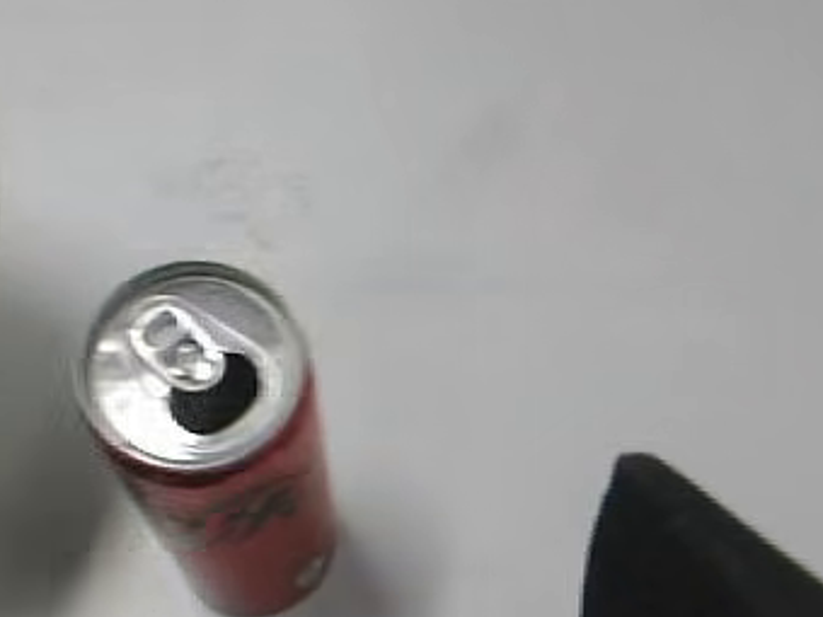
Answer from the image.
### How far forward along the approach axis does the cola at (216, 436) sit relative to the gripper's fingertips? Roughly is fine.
5 inches ahead.

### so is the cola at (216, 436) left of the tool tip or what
yes

